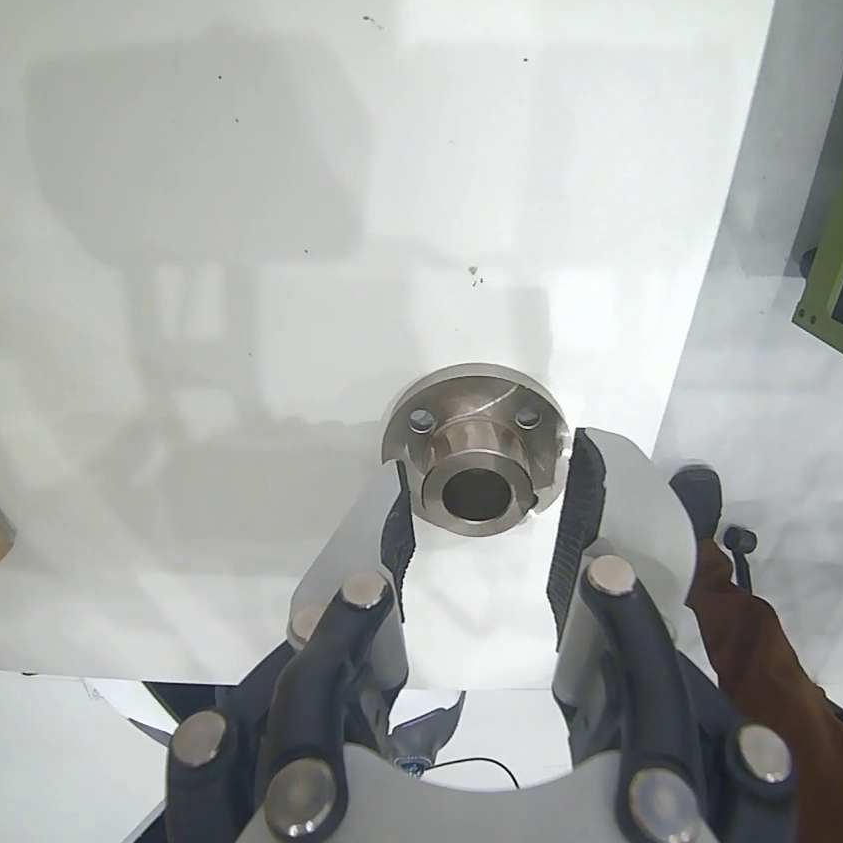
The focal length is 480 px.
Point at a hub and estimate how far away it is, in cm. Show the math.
Location: (471, 453)
Opposite edges: (436, 372), (522, 520)
Span in the image = √((522 − 436)² + (520 − 372)²) = 171 px
Real span ≈ 4.6 cm
Depth = focal length × real span ÷ span in the image = 480 × 4.6 ÷ 171 = 12.9 cm
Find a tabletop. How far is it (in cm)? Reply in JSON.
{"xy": [272, 263], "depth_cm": 11.4}
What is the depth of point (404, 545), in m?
0.115
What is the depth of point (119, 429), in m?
0.142
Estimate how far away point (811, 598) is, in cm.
115.0
